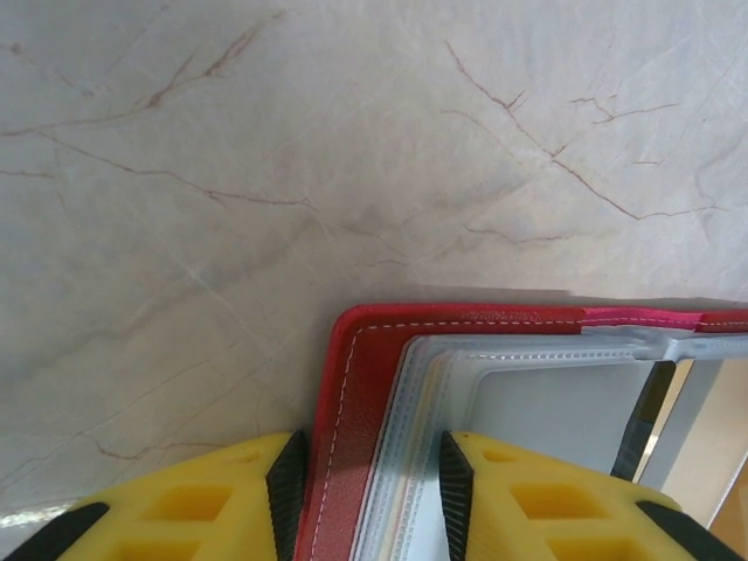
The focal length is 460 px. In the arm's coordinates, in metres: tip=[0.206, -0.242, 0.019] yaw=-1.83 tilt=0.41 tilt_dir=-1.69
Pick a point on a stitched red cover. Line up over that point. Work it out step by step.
Stitched red cover: pixel (369, 338)
Where the gripper would land: (371, 455)
Error right in the image ≈ 0.000 m
Error up in the image ≈ 0.028 m
Image right, in the arm's axes = (cos(yaw), sin(yaw)) = (cos(-1.83), sin(-1.83)) = (-0.256, -0.967)
Image up, in the arm's axes = (-sin(yaw), cos(yaw)) = (0.967, -0.256)
Move = error right · image right + error up · image up = 0.000 · (-0.256, -0.967) + 0.028 · (0.967, -0.256) = (0.027, -0.007) m
New position = tip + move = (0.206, -0.242) + (0.027, -0.007) = (0.233, -0.249) m
Distance to move = √(0.027² + (-0.007)²) = 0.028 m
Lined up to begin with (within 0.02 m)? 0.028 ≥ 0.02, so no
